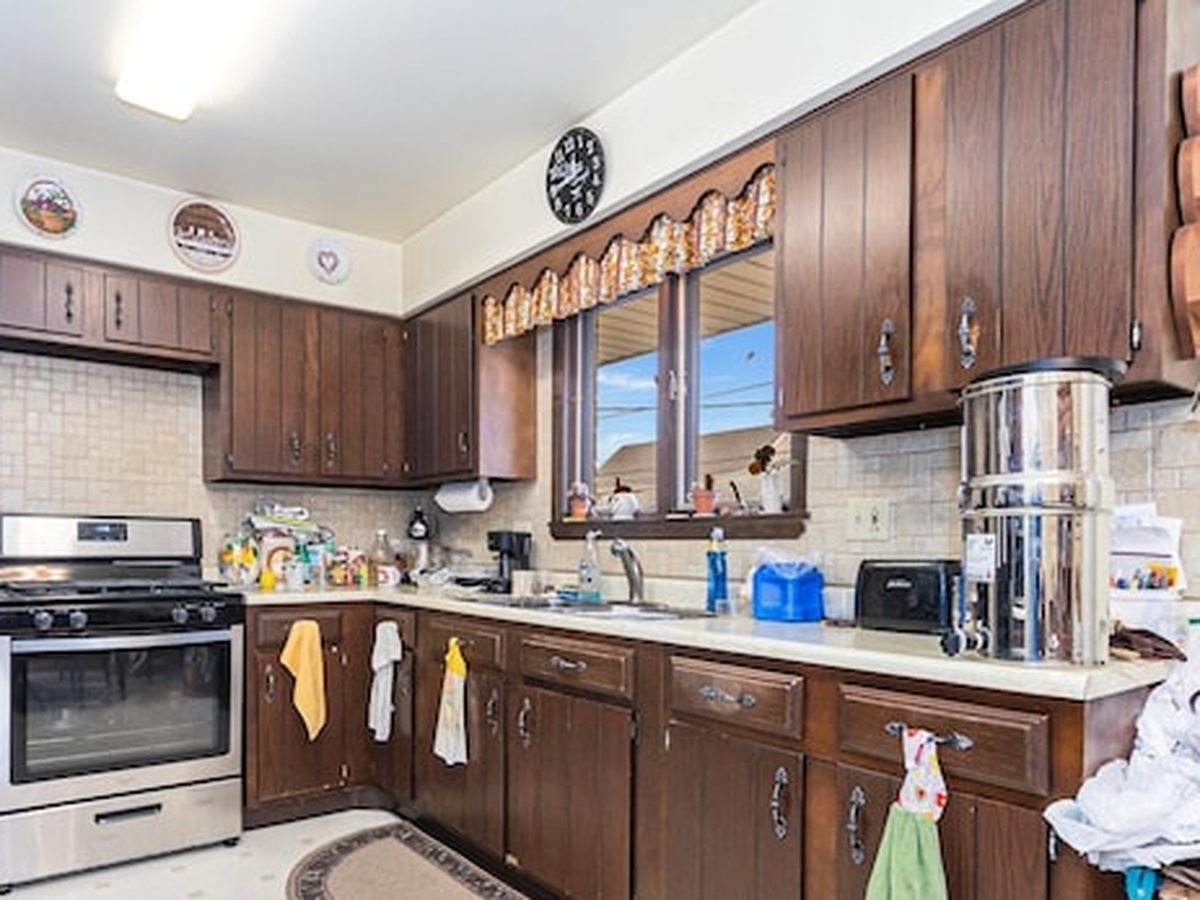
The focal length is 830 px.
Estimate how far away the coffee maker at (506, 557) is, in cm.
363.9
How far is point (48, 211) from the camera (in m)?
3.207
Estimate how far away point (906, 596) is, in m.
2.049
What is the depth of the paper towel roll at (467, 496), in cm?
379.5
